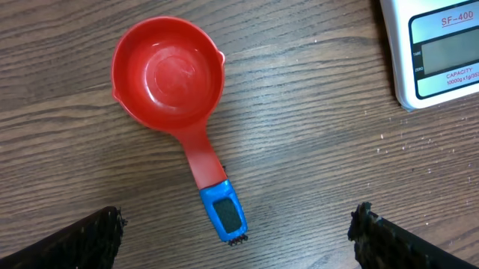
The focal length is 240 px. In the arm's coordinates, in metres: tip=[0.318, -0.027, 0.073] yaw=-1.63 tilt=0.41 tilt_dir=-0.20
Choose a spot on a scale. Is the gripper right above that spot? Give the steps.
Scale: pixel (441, 48)
Where the gripper would land: (232, 176)
Offset right in the picture ~ 0.139 m
Offset up in the picture ~ 0.089 m
Picture right, in the arm's axes = (cos(yaw), sin(yaw)) = (cos(-1.63), sin(-1.63)) = (-0.059, -0.998)
Picture up, in the arm's axes = (-sin(yaw), cos(yaw)) = (0.998, -0.059)
Move = offset right * picture right + offset up * picture up = 0.139 * (-0.059, -0.998) + 0.089 * (0.998, -0.059) = (0.081, -0.144) m
Target = tip + move = (0.318, -0.027) + (0.081, -0.144) = (0.399, -0.171) m
Distance to move = sqrt(0.081**2 + (-0.144)**2) = 0.165 m
Lined up (within 0.02 m)? 0.165 >= 0.02, so no
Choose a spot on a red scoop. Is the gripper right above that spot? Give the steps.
Red scoop: pixel (168, 75)
Where the gripper would land: (232, 176)
Offset right in the picture ~ -0.043 m
Offset up in the picture ~ 0.071 m
Picture right, in the arm's axes = (cos(yaw), sin(yaw)) = (cos(-1.63), sin(-1.63)) = (-0.059, -0.998)
Picture up, in the arm's axes = (-sin(yaw), cos(yaw)) = (0.998, -0.059)
Move = offset right * picture right + offset up * picture up = -0.043 * (-0.059, -0.998) + 0.071 * (0.998, -0.059) = (0.073, 0.039) m
Target = tip + move = (0.318, -0.027) + (0.073, 0.039) = (0.391, 0.012) m
Distance to move = sqrt(0.073**2 + 0.039**2) = 0.083 m
Lined up (within 0.02 m)? 0.083 >= 0.02, so no
